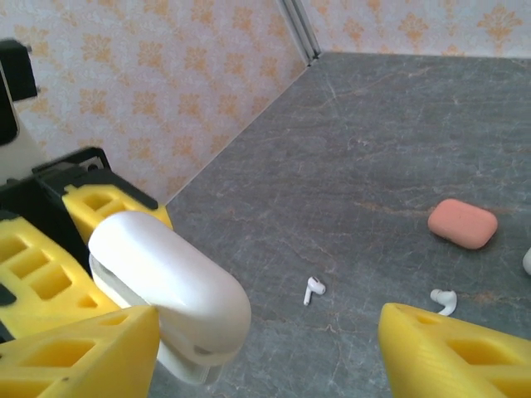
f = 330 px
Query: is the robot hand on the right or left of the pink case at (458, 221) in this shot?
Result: Left.
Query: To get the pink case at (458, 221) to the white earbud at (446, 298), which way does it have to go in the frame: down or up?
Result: Down.
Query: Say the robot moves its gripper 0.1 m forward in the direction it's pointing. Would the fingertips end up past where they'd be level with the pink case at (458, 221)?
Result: Nope.
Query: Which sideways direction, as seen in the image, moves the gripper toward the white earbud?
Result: Right.
